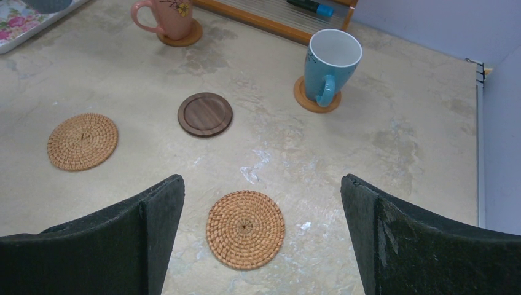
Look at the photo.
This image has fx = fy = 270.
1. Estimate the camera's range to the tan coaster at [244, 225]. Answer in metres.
0.365 metres
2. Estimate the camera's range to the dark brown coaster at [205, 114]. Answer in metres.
0.444 metres
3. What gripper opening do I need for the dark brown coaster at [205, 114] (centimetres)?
8.8 centimetres
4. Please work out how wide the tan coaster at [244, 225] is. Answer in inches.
4.2 inches
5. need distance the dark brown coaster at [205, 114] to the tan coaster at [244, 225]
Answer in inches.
7.7 inches
